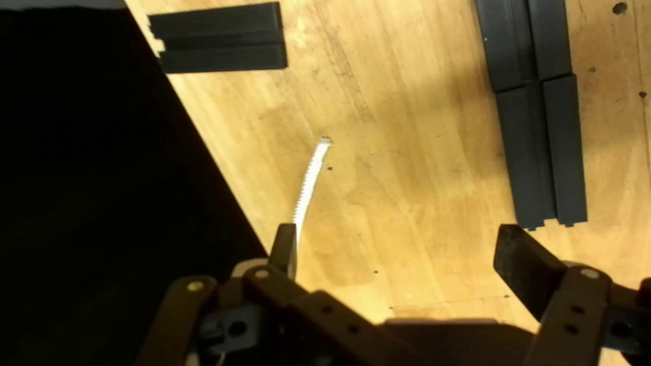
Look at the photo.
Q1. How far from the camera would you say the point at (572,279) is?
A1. 11.0cm

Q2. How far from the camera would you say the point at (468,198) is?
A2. 42.4cm

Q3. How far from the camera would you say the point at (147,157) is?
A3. 52.8cm

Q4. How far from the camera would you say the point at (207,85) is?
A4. 45.2cm

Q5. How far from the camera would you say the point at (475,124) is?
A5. 38.4cm

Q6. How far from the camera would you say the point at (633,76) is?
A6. 32.3cm

